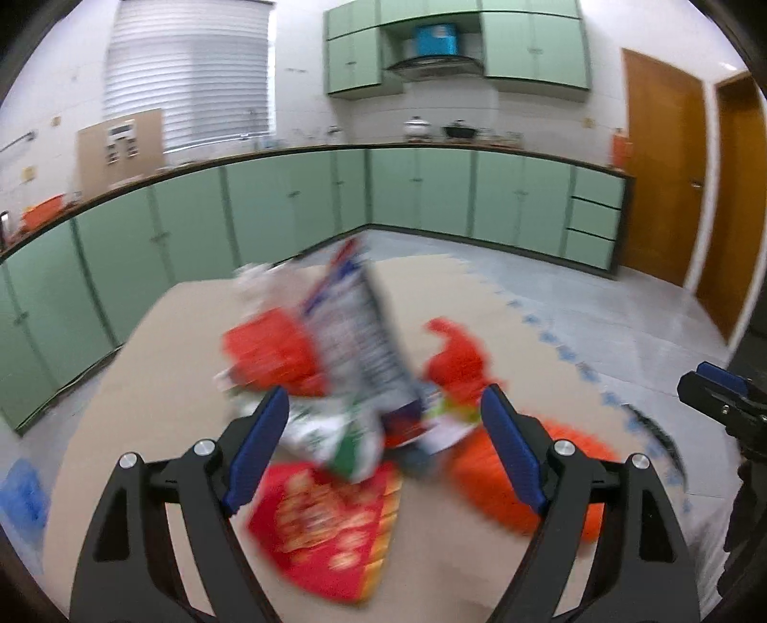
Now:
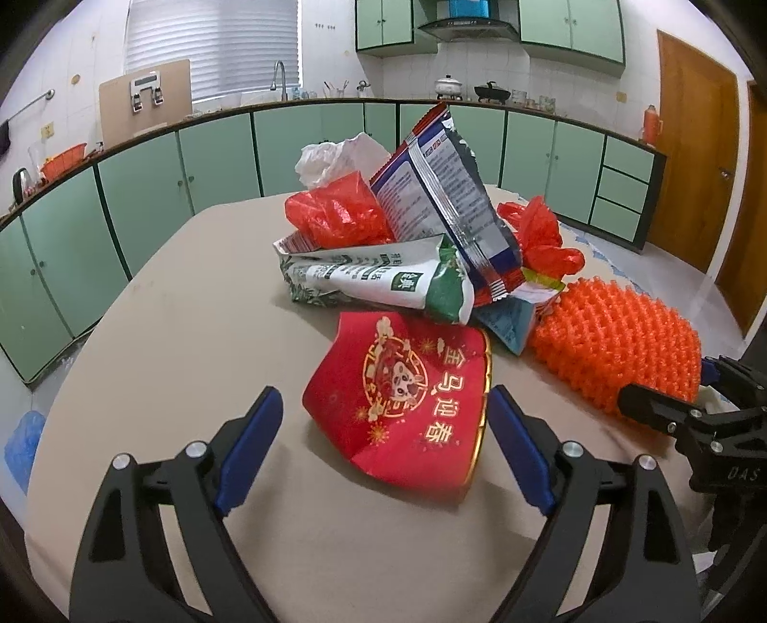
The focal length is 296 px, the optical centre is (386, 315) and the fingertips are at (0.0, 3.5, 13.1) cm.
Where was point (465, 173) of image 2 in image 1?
[374, 325]
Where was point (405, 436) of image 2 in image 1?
[320, 561]
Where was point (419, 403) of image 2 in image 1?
[332, 536]
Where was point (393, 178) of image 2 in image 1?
[317, 316]
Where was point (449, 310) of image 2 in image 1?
[348, 473]
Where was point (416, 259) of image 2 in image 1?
[328, 414]
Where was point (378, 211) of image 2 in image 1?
[304, 351]
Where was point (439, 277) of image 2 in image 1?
[341, 442]
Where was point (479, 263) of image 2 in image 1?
[388, 413]
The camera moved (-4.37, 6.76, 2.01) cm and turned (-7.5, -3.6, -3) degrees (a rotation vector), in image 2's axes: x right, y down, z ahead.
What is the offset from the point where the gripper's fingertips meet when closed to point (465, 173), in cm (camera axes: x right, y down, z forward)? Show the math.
Match in image 1: (374, 325)
Lens distortion: too large to triangulate
Depth by eye ≈ 15.6 cm
Right of the camera ≈ 4.7 cm
Down from the camera ≈ -8.4 cm
Offset = (right, down, depth) − fingertips = (4.7, -8.4, 15.6) − (0.0, 3.5, 13.1) = (4.7, -11.9, 2.5) cm
If I closed now, would that point be between the fingertips? no
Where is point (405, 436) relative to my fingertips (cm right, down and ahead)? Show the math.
Match in image 1: (320, 561)
Lens distortion: too large to triangulate
Depth by eye ≈ 11.6 cm
Right of the camera ≈ 0.8 cm
Down from the camera ≈ 5.1 cm
Offset = (right, down, depth) − fingertips = (0.8, 5.1, 11.6) − (0.0, 3.5, 13.1) = (0.8, 1.6, -1.5) cm
If I closed now, would that point be between the fingertips? maybe
